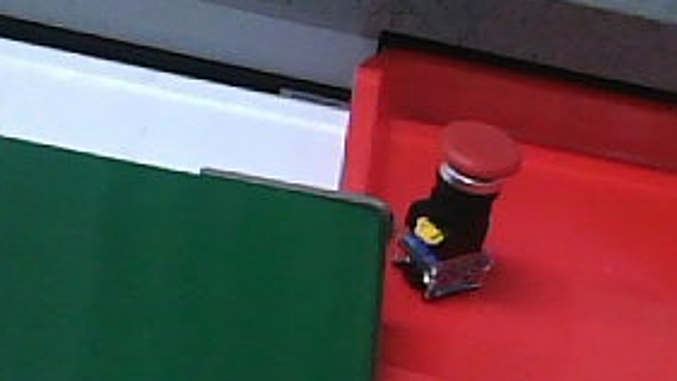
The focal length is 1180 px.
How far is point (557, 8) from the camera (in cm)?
59.0
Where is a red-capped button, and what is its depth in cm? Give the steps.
Position in the image: (483, 153)
Edges: (442, 150), (519, 150)
Apparent size = 519 - 442 = 77 px
Actual size ≈ 3.4 cm
Depth = focal length · actual size / apparent size = 1180 · 3.4 / 77 = 52.1 cm
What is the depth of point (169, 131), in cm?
60.8
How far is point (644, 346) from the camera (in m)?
0.543
